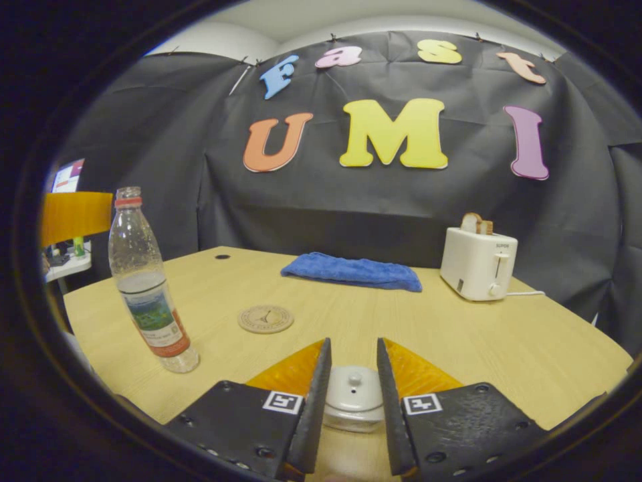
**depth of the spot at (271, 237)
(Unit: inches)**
32.8

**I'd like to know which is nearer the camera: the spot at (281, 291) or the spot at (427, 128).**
spot at (281, 291)

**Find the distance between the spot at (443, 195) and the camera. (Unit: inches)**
22.0

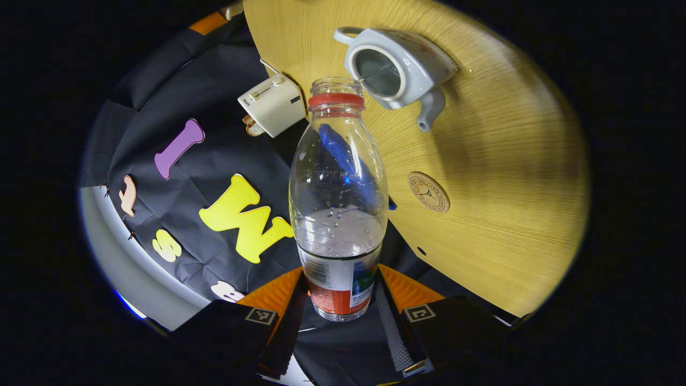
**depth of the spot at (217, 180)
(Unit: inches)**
22.6

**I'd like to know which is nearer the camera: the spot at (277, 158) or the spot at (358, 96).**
spot at (358, 96)

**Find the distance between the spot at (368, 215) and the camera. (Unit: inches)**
3.8

